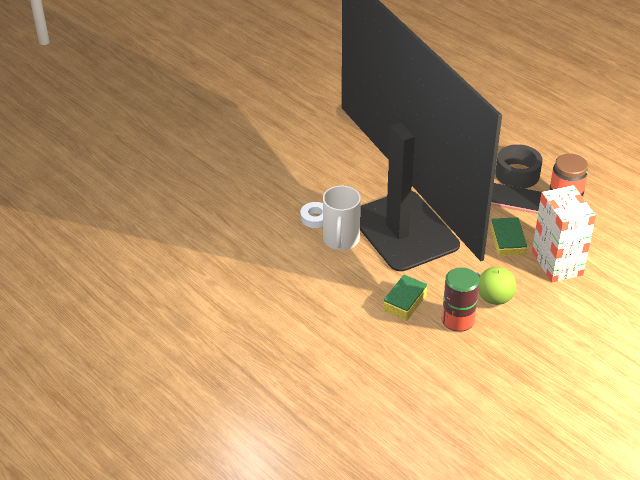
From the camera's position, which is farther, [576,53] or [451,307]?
[576,53]

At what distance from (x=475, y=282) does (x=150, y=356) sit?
64.9cm

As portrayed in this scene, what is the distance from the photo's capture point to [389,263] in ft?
7.813

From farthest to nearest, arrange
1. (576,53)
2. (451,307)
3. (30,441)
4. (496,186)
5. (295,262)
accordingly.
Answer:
(576,53) → (496,186) → (295,262) → (451,307) → (30,441)

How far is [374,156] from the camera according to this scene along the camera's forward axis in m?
2.659

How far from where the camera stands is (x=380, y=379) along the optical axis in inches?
85.08

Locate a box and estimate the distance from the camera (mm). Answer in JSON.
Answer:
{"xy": [563, 233], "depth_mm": 2255}

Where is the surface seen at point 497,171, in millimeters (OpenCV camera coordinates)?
(406, -157, 2585)

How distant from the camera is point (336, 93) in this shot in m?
2.845

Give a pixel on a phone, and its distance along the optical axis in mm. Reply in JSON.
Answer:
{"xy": [516, 198], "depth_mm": 2531}

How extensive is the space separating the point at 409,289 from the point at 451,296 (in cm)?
12.5

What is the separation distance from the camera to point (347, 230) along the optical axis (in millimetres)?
2388

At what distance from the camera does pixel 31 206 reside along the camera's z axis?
253.8cm

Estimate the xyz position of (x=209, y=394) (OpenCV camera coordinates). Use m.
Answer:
(-0.209, 0.292, 2.138)

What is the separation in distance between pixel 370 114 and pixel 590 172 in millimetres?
562

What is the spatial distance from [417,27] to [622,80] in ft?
1.858

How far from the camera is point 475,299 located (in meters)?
2.200

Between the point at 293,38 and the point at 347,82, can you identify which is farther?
the point at 293,38

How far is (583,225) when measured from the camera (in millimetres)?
2257
